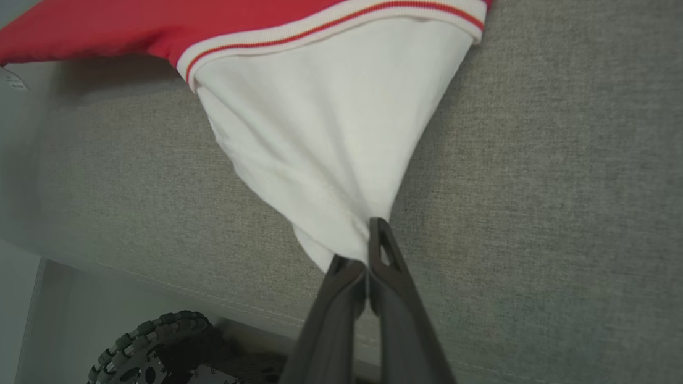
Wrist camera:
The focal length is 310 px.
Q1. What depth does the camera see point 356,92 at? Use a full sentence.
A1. The distance from the camera to point 356,92 is 13.9 cm.

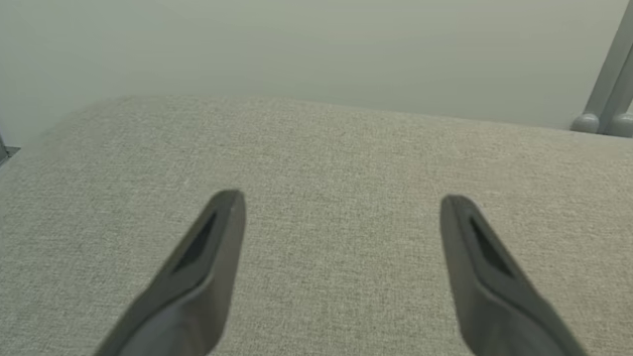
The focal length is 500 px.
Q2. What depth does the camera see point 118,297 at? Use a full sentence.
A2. The distance from the camera to point 118,297 is 26.1 cm.

